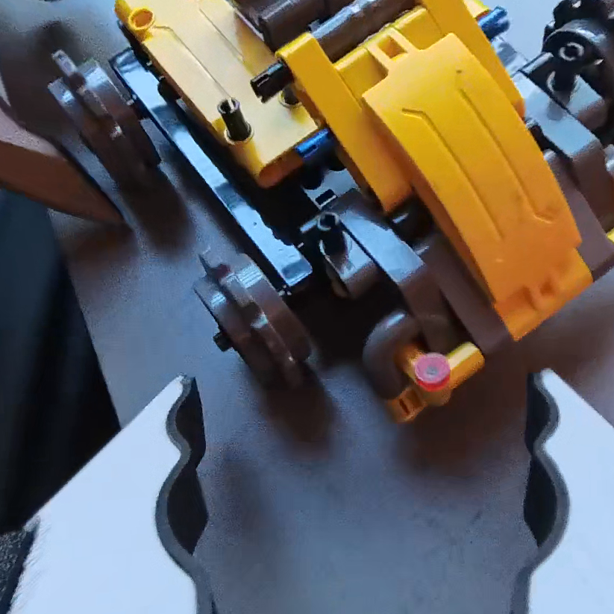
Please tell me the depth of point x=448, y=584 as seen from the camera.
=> 0.134 m
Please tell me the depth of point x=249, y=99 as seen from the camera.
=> 0.162 m
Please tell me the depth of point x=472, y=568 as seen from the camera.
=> 0.134 m
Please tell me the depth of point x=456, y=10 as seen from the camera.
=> 0.144 m
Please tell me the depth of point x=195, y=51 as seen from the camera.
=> 0.174 m
